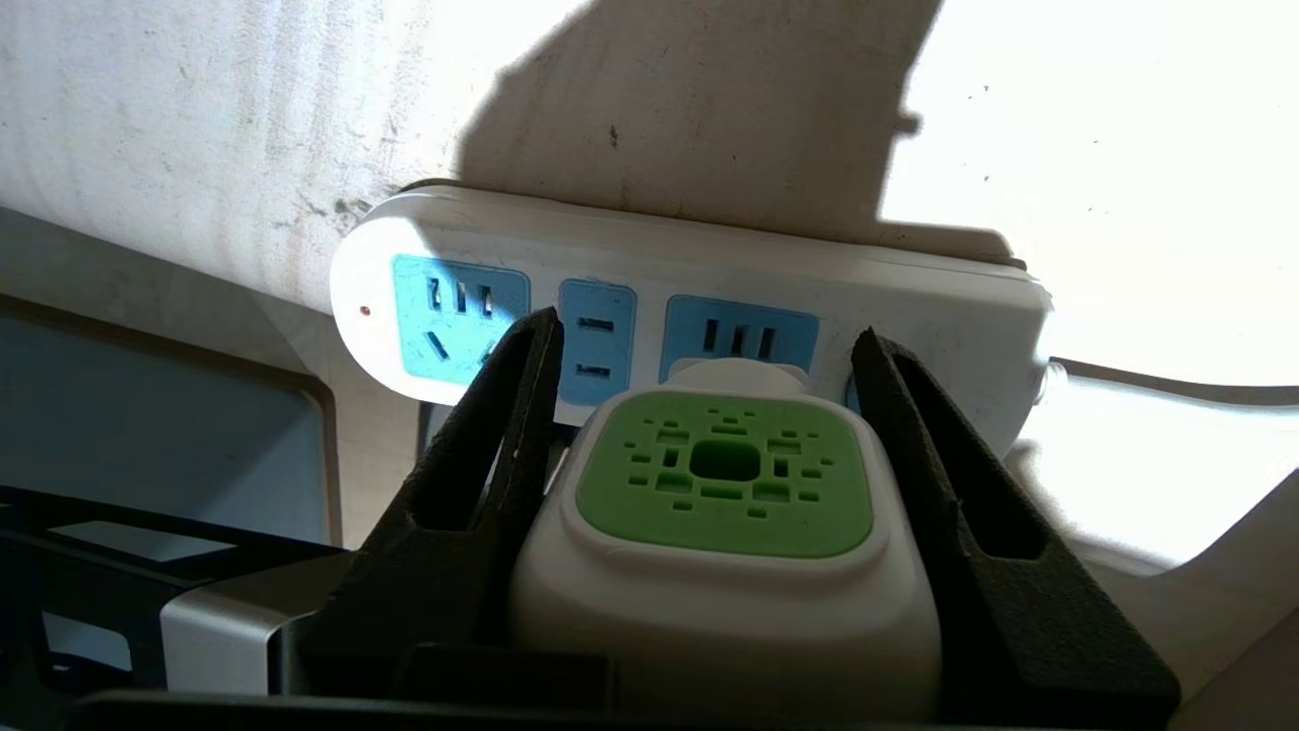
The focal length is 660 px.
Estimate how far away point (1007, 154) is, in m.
0.17
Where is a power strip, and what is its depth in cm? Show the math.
Position in the image: (670, 290)
Opposite edges: (331, 279), (1039, 380)
Apparent span = √((1039 - 331)² + (380 - 279)²) = 715 px
Real span ≈ 18.9 cm
Depth = focal length · real span / apparent span = 660 · 18.9 / 715 = 17.4 cm
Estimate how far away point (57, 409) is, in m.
1.07
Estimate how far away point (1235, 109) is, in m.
0.15
